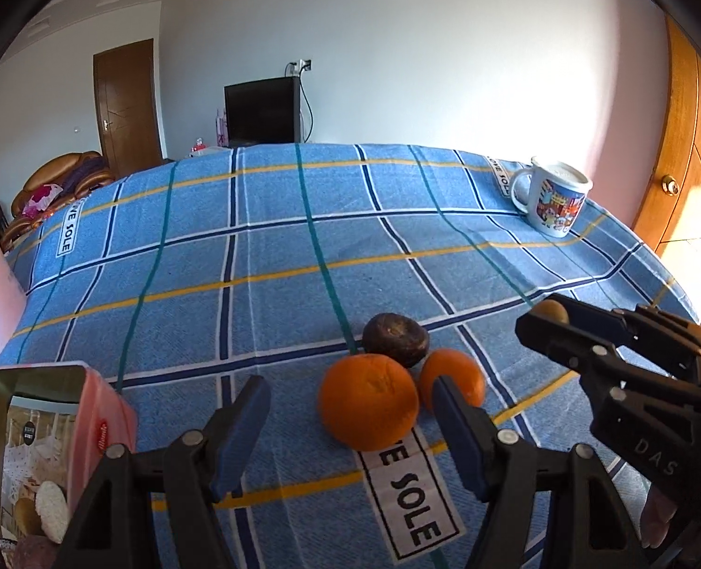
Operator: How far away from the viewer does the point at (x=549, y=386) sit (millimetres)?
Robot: Its depth is about 147 millimetres.
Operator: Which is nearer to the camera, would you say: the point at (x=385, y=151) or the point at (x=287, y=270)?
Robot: The point at (x=287, y=270), by the look of it.
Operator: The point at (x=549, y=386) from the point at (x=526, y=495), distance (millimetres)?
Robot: 136 millimetres or so.
